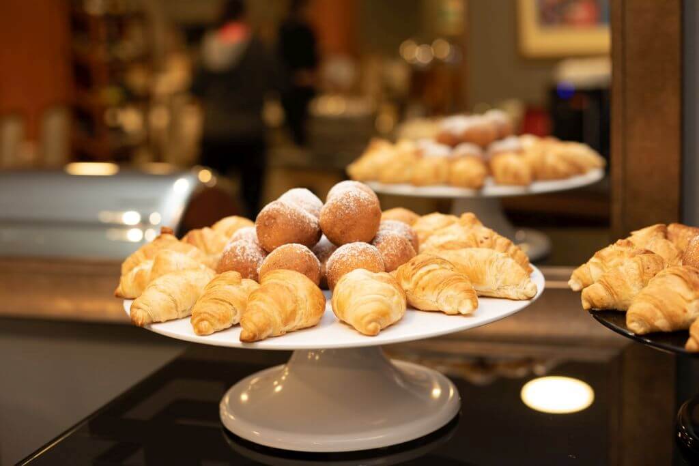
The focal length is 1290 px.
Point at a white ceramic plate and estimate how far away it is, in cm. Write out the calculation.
Pixel: (354, 338)
Edge pixels: (127, 313), (540, 295)
Size in pixels = sqrt((540 - 127)^2 + (313 - 295)^2) = 413 px
Real size: about 29.7 cm
Distance from the camera = focal length * real size / size in pixels = 1290 * 29.7 / 413 = 92.8 cm
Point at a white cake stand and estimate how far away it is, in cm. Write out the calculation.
Pixel: (344, 383)
Edge pixels: (222, 401), (543, 289)
Size in pixels = sqrt((543 - 222)^2 + (401 - 289)^2) = 340 px
Real size: about 27.2 cm
Distance from the camera = focal length * real size / size in pixels = 1290 * 27.2 / 340 = 103.2 cm
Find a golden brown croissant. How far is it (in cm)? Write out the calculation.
Pixel: (473, 240)
Edge pixels: (430, 236), (525, 253)
Size in pixels = sqrt((525 - 430)^2 + (253 - 236)^2) = 97 px
Real size: about 7.9 cm
Distance from the camera = focal length * real size / size in pixels = 1290 * 7.9 / 97 = 105.1 cm
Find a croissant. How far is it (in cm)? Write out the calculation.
Pixel: (491, 272)
Edge pixels: (435, 252), (535, 293)
Size in pixels = sqrt((535 - 435)^2 + (293 - 252)^2) = 108 px
Real size: about 8.3 cm
Distance from the camera = focal length * real size / size in pixels = 1290 * 8.3 / 108 = 99.1 cm
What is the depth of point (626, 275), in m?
0.95
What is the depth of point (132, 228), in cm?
146.7
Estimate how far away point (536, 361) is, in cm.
115.8
